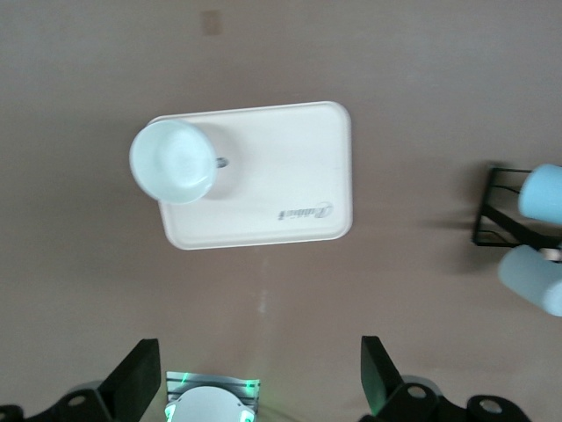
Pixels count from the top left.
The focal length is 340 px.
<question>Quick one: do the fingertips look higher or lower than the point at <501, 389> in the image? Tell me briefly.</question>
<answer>The fingertips are higher in the image.</answer>
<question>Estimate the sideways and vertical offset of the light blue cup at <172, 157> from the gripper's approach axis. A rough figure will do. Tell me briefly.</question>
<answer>Move 16 cm to the left and 12 cm up.</answer>
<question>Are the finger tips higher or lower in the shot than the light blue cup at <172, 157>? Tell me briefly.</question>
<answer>In the shot, the finger tips appear lower than the light blue cup at <172, 157>.</answer>
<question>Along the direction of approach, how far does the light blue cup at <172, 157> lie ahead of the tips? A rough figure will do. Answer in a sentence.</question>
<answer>Moving straight along its axis, the tool tip reaches the level of the light blue cup at <172, 157> after 36 cm.</answer>
